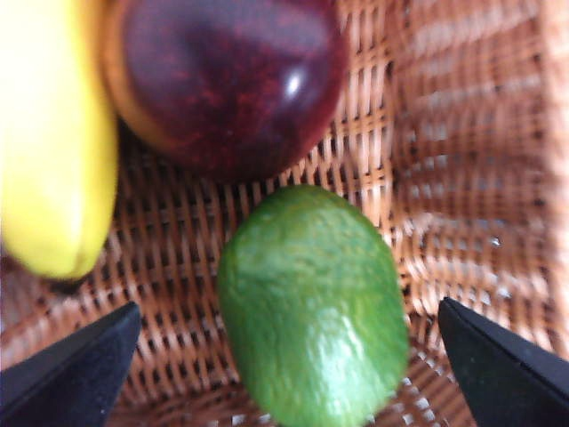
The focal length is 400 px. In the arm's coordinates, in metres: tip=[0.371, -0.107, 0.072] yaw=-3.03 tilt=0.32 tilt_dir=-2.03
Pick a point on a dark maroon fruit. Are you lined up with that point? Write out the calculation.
Dark maroon fruit: at (232, 80)
Where the gripper would land: (294, 311)
Offset right in the picture ≈ -0.018 m
Offset up in the picture ≈ 0.063 m
Picture right, in the arm's axes = (cos(yaw), sin(yaw)) = (cos(-3.03), sin(-3.03)) = (-0.994, -0.111)
Picture up, in the arm's axes = (-sin(yaw), cos(yaw)) = (0.111, -0.994)
Move = offset right × picture right + offset up × picture up = -0.018 × (-0.994, -0.111) + 0.063 × (0.111, -0.994) = (0.025, -0.061) m
Target = tip + move = (0.371, -0.107) + (0.025, -0.061) = (0.396, -0.168) m
Distance to move = √(0.025² + (-0.061)²) = 0.066 m
Lined up (within 0.02 m)? 0.066 ≥ 0.02, so no
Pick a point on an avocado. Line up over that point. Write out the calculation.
Avocado: at (311, 303)
Where the gripper would land: (294, 311)
Offset right in the picture ≈ 0.000 m
Offset up in the picture ≈ 0.009 m
Picture right, in the arm's axes = (cos(yaw), sin(yaw)) = (cos(-3.03), sin(-3.03)) = (-0.994, -0.111)
Picture up, in the arm's axes = (-sin(yaw), cos(yaw)) = (0.111, -0.994)
Move = offset right × picture right + offset up × picture up = 0.000 × (-0.994, -0.111) + 0.009 × (0.111, -0.994) = (0.001, -0.009) m
Target = tip + move = (0.371, -0.107) + (0.001, -0.009) = (0.372, -0.116) m
Distance to move = √(0.001² + (-0.009)²) = 0.009 m
Already lined up (within 0.02 m)? 0.009 < 0.02, so yes
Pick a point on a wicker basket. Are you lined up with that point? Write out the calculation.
Wicker basket: at (471, 160)
Where the gripper would land: (294, 311)
Offset right in the picture ≈ 0.066 m
Offset up in the picture ≈ 0.046 m
Picture right, in the arm's axes = (cos(yaw), sin(yaw)) = (cos(-3.03), sin(-3.03)) = (-0.994, -0.111)
Picture up, in the arm's axes = (-sin(yaw), cos(yaw)) = (0.111, -0.994)
Move = offset right × picture right + offset up × picture up = 0.066 × (-0.994, -0.111) + 0.046 × (0.111, -0.994) = (-0.060, -0.053) m
Target = tip + move = (0.371, -0.107) + (-0.060, -0.053) = (0.311, -0.160) m
Distance to move = √((-0.060)² + (-0.053)²) = 0.080 m
Lined up (within 0.02 m)? 0.080 ≥ 0.02, so no
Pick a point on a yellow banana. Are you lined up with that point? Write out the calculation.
Yellow banana: at (53, 133)
Where the gripper would land: (294, 311)
Offset right in the picture ≈ -0.064 m
Offset up in the picture ≈ 0.052 m
Picture right, in the arm's axes = (cos(yaw), sin(yaw)) = (cos(-3.03), sin(-3.03)) = (-0.994, -0.111)
Picture up, in the arm's axes = (-sin(yaw), cos(yaw)) = (0.111, -0.994)
Move = offset right × picture right + offset up × picture up = -0.064 × (-0.994, -0.111) + 0.052 × (0.111, -0.994) = (0.069, -0.045) m
Target = tip + move = (0.371, -0.107) + (0.069, -0.045) = (0.440, -0.152) m
Distance to move = √(0.069² + (-0.045)²) = 0.082 m
Lined up (within 0.02 m)? 0.082 ≥ 0.02, so no
